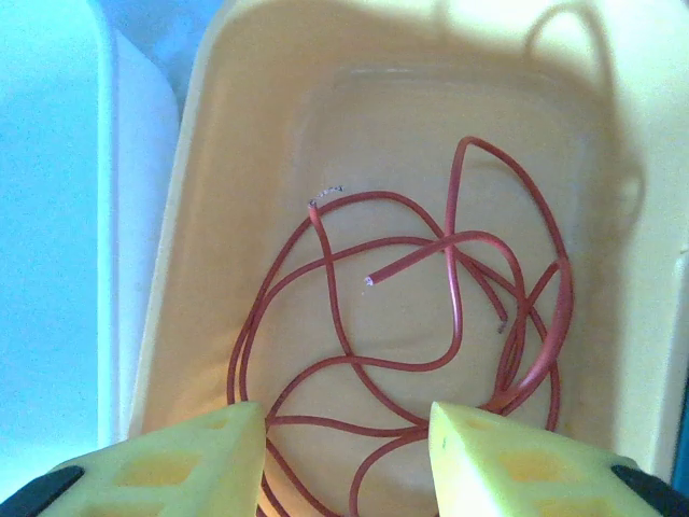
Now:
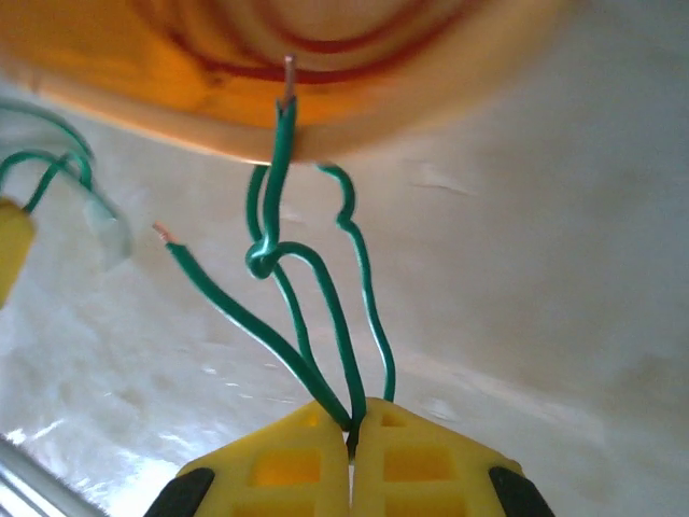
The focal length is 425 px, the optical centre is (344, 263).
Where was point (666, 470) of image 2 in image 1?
out of view
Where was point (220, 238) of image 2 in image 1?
out of view
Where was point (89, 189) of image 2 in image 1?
out of view
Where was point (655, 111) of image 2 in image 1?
out of view
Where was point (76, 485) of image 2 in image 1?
out of view
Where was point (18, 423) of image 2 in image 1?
out of view
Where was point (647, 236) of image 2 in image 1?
out of view
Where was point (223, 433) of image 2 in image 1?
out of view
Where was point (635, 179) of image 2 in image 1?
out of view
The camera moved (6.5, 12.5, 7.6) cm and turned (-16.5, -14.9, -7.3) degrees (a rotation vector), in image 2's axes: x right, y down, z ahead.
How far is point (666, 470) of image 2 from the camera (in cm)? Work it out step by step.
Match in image 1: out of view, so can't triangulate
Depth ≈ 10.6 cm
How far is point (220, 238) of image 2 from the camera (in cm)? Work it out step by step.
Match in image 1: out of view, so can't triangulate
Depth ≈ 16.4 cm
